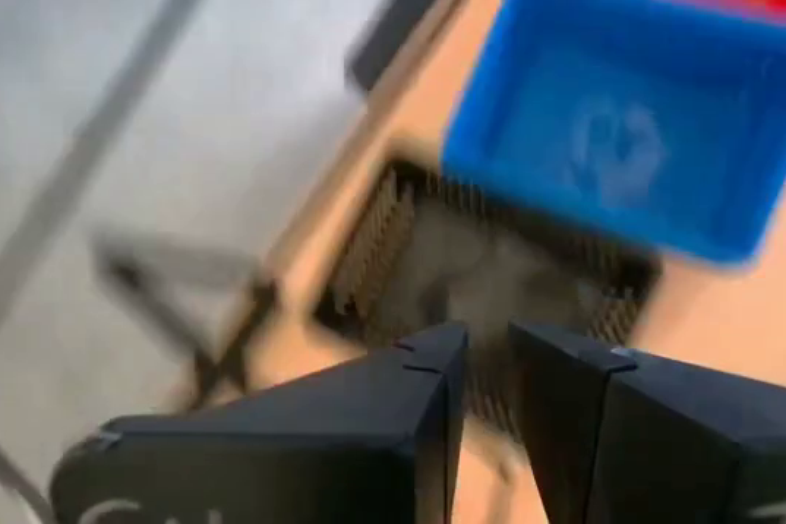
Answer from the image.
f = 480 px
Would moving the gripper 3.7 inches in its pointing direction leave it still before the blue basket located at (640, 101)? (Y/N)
Y
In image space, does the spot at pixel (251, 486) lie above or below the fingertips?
Below
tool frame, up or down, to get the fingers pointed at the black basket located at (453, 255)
Down
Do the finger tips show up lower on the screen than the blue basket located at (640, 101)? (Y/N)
Y
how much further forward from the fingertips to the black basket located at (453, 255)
8.4 inches
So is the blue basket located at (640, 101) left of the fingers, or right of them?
Right
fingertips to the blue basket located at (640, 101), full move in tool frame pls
4.5 inches to the right / 2.0 inches up / 8.6 inches forward
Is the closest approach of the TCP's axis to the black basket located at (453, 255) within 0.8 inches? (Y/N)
N
